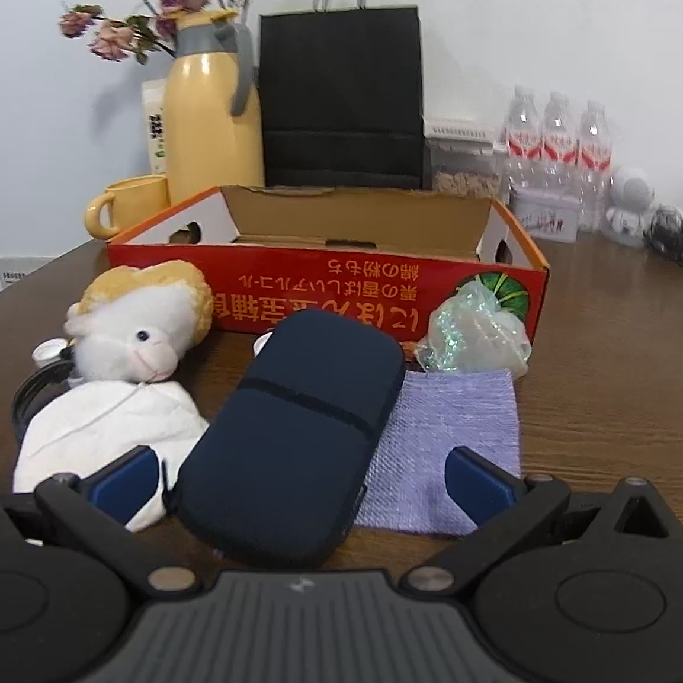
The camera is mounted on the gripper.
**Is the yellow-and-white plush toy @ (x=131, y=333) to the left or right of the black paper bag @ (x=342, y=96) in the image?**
Left.

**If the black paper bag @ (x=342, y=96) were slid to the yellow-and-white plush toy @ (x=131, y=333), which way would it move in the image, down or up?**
Down.

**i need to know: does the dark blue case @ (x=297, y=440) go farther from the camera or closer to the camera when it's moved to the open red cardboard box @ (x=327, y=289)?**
Farther.

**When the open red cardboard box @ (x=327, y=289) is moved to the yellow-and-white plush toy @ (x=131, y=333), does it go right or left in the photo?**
Left.

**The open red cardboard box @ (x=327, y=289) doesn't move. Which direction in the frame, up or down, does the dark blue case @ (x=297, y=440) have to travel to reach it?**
Up.

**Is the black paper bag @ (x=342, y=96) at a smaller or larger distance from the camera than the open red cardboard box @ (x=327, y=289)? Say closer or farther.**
Farther.

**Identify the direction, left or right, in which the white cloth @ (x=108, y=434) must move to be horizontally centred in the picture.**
Right.

